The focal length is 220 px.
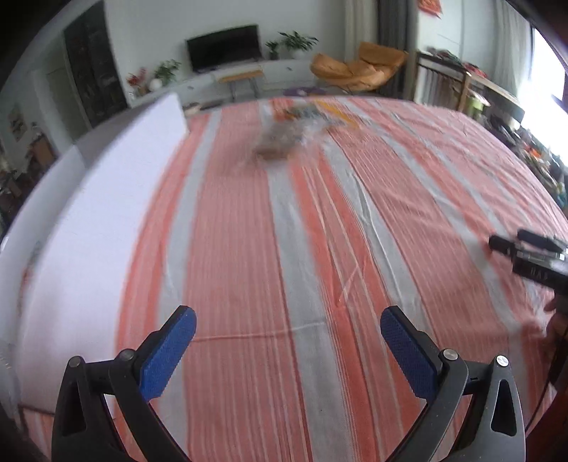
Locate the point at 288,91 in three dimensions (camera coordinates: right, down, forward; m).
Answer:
(0.011, -1.707, 2.029)

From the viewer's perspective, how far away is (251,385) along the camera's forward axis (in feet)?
0.38

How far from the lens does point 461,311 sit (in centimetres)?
12.7

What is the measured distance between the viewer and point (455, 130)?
13.27 inches

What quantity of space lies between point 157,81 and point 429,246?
3113 mm

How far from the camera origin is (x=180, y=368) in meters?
0.12

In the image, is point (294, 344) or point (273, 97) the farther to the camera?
point (273, 97)

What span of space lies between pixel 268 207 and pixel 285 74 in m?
2.62

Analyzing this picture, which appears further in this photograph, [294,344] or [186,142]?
[186,142]

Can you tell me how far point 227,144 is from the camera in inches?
11.72

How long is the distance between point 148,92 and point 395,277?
10.508 feet

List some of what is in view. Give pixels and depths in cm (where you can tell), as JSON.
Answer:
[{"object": "white box wall", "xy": [89, 227]}, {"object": "orange pack", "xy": [334, 112], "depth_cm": 30.4}]

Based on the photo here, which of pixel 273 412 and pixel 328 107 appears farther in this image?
pixel 328 107

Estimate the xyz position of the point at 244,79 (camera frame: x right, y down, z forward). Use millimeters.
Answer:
(-488, -1893, 1969)

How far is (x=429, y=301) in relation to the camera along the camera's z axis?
137mm

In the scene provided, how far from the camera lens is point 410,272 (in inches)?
6.03

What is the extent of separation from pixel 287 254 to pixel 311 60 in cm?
275.1

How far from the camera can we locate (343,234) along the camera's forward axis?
0.18 meters
